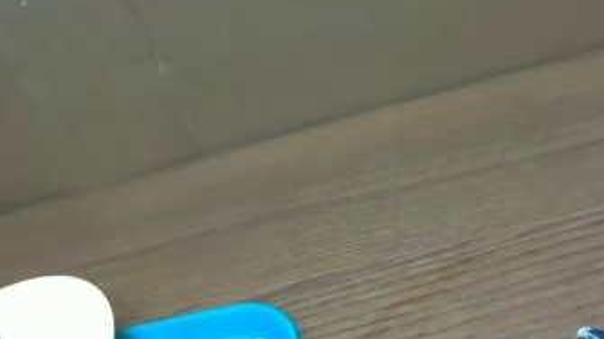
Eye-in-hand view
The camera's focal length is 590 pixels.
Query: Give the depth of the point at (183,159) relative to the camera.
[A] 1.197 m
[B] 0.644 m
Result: [B]
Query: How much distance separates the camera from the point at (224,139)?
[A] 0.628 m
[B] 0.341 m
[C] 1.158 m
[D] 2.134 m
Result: [A]
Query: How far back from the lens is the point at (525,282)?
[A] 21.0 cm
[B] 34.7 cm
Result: [B]
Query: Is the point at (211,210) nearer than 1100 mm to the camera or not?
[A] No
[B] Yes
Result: [B]
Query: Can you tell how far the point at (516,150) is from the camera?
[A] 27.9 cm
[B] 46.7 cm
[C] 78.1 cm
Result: [B]
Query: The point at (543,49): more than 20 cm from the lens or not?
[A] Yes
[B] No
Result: [A]
